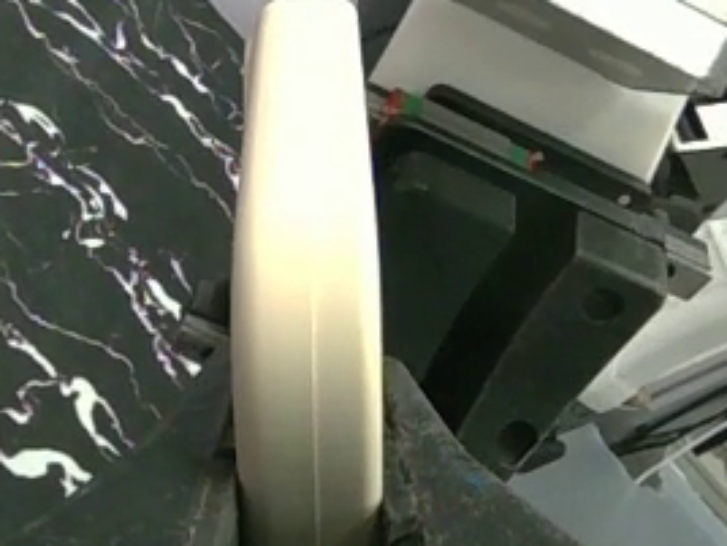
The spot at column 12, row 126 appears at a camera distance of 0.56 m.
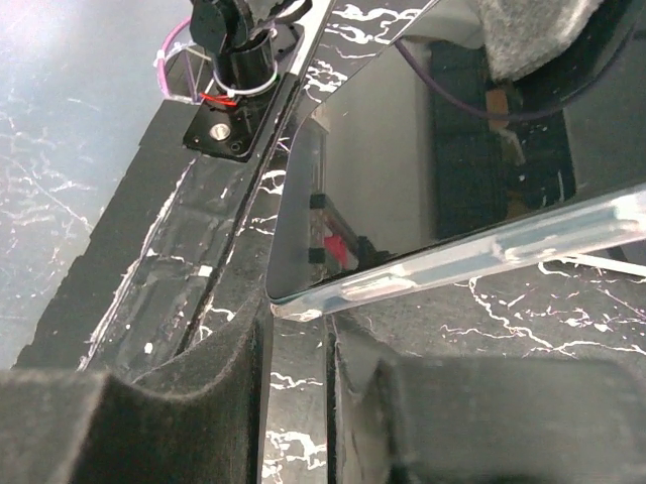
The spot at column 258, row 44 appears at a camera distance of 0.40 m.
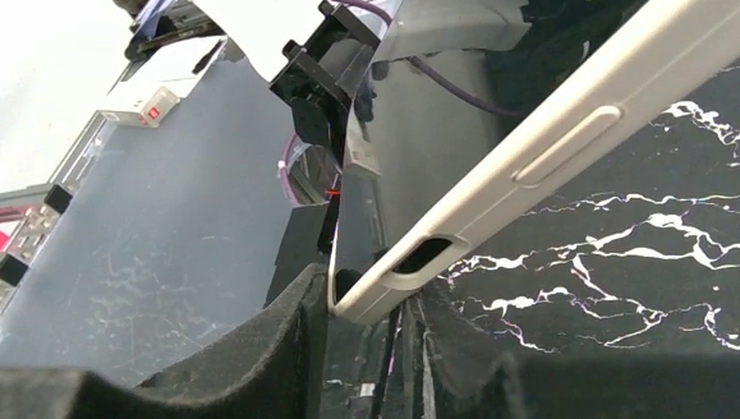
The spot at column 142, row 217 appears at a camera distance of 0.64 m.
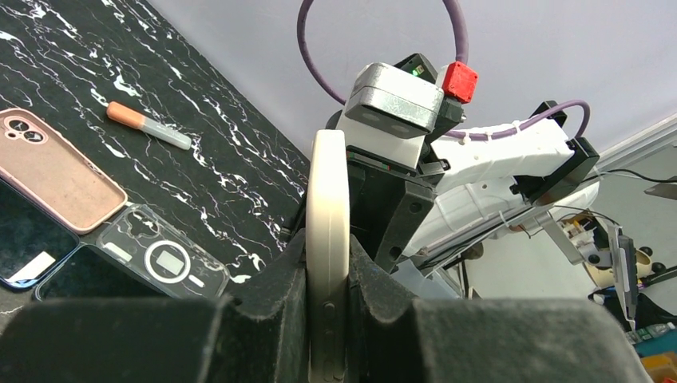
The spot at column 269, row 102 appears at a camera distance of 0.77 m.
